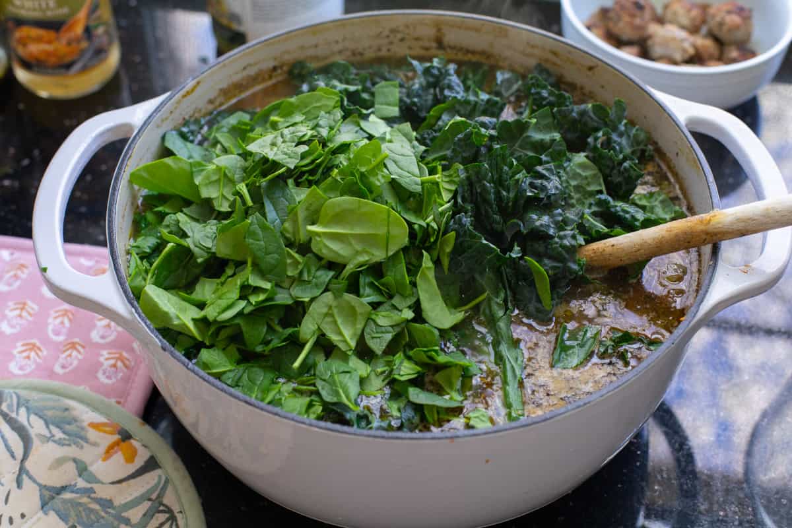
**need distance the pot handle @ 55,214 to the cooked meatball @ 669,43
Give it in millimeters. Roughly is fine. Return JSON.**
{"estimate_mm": 437}

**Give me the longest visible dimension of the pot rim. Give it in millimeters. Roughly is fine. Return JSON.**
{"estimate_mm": 271}

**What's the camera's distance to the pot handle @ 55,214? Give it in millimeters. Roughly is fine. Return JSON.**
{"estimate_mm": 582}

